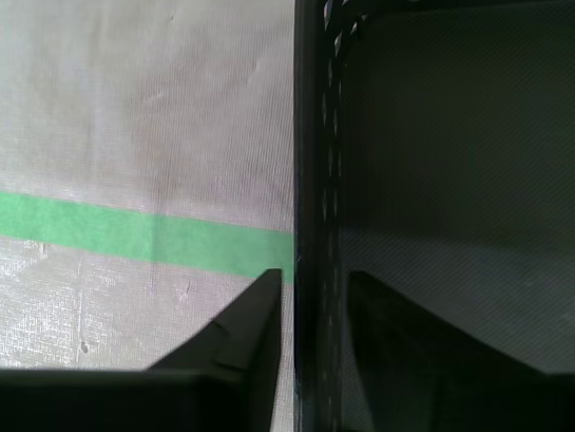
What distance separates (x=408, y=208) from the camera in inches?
5.61

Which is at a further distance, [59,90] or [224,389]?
[59,90]

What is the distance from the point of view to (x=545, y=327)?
0.449 ft

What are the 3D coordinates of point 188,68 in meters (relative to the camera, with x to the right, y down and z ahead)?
(-0.038, -0.057, 0.155)

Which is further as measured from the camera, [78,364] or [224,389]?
[78,364]

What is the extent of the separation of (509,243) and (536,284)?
1.6 centimetres

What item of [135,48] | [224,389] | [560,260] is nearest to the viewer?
[224,389]

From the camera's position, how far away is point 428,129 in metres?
0.140

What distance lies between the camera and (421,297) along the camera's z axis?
143mm

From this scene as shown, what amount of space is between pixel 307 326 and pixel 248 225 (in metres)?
0.067

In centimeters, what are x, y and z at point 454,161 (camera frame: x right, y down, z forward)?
(5.7, -1.9, 13.9)

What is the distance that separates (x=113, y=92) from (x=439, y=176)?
129 mm

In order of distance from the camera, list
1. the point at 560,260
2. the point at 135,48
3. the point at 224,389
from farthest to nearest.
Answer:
1. the point at 135,48
2. the point at 560,260
3. the point at 224,389

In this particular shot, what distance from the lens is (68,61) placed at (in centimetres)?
16.4

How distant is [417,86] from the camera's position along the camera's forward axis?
0.140 metres

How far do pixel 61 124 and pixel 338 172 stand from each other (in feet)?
0.385

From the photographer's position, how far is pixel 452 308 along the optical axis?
142 millimetres

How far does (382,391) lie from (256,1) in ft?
0.448

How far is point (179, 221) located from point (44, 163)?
0.214 ft

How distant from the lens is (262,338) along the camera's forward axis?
67mm

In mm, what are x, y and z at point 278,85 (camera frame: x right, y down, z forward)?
(-4, -48, 149)

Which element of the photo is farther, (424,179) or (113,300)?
(113,300)

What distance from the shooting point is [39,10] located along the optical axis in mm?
165
